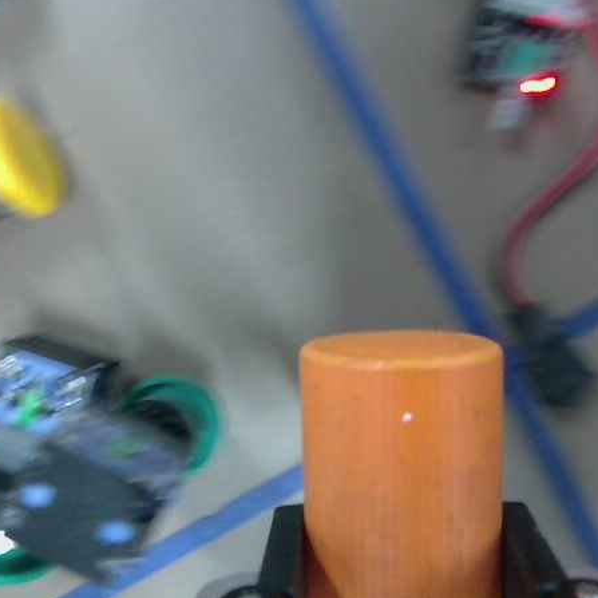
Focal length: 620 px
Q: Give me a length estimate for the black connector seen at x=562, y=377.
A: 4.4 cm
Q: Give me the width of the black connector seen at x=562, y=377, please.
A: 2.1 cm
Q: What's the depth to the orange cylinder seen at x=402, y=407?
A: 12.4 cm
